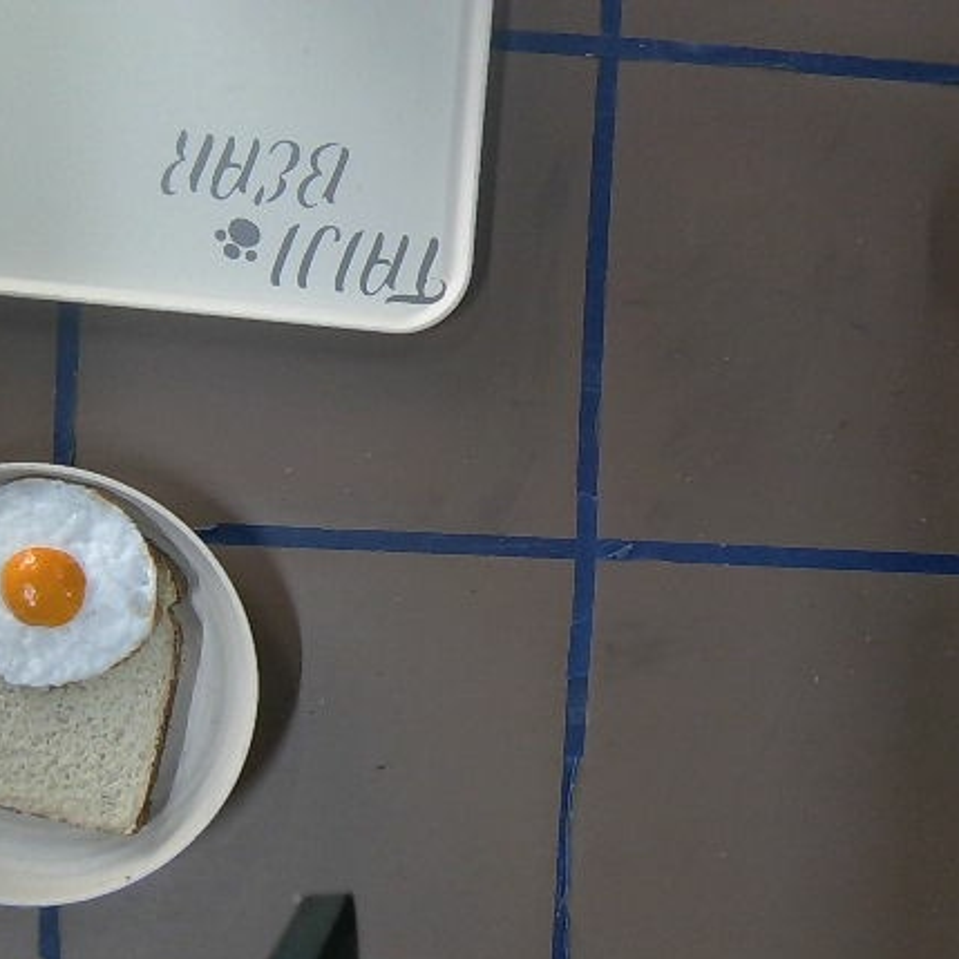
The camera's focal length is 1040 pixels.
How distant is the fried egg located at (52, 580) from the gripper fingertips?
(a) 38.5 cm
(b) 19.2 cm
a

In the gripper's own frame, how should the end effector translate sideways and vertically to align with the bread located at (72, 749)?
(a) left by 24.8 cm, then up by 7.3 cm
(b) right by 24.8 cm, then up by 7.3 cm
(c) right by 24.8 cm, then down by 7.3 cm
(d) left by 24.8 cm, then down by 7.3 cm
d

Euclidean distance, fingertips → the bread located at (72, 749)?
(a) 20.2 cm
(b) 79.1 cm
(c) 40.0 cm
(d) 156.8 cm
c

